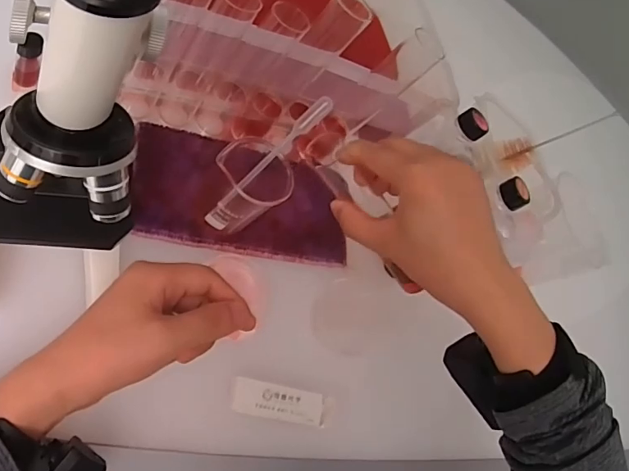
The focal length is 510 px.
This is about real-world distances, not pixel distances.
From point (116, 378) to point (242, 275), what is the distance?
17.7cm

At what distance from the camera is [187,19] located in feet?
1.08

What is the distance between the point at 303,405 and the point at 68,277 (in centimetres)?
20.7

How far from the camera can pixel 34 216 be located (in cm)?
23.3

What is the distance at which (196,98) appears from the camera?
1.362ft

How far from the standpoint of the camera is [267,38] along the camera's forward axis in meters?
0.36

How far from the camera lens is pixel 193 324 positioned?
0.26 meters

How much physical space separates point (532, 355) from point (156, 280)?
0.23 m

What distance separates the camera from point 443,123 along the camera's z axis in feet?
1.61

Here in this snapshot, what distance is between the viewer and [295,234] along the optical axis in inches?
17.77

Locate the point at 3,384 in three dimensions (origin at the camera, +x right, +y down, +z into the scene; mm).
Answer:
(-162, 78, 222)

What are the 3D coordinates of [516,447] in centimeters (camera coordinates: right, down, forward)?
(14.7, 12.9, 30.3)

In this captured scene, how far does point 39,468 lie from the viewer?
0.23 meters

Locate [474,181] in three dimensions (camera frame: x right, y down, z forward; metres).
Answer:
(0.107, -0.037, 0.320)

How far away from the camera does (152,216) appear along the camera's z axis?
37.9 centimetres
